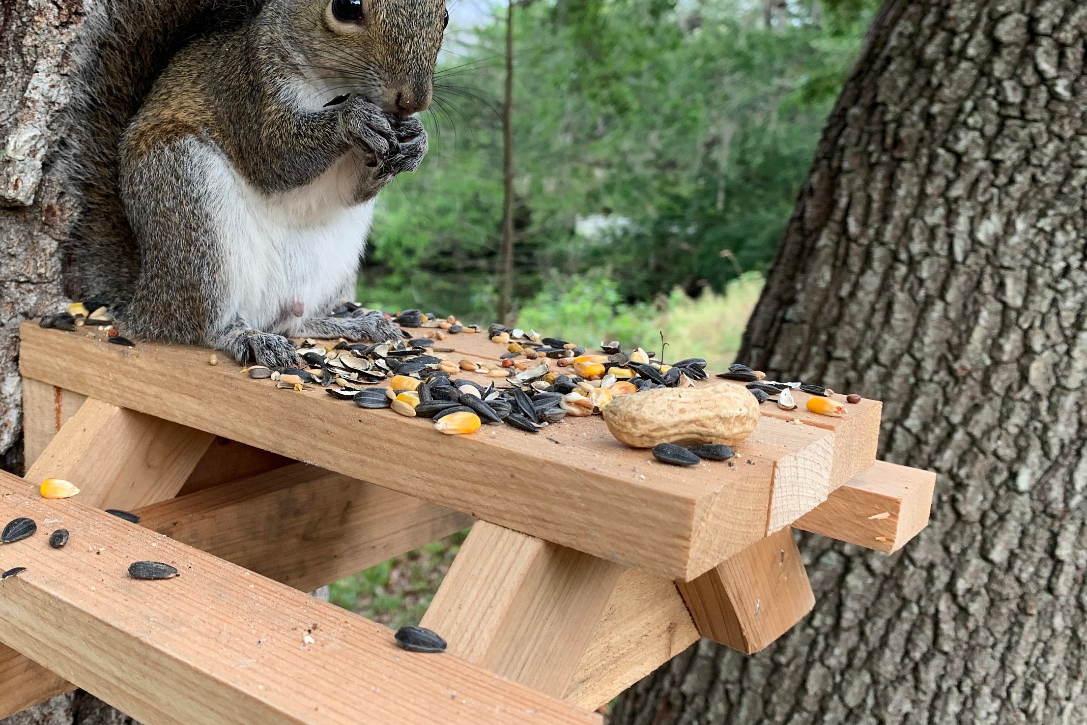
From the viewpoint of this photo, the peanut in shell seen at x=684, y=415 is 30 cm away.
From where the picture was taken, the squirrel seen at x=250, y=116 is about 41 cm away.
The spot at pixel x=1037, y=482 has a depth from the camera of 56 cm.
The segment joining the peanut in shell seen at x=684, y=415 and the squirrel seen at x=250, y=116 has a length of 19 cm.
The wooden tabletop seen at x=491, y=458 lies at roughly 31 cm from the camera.
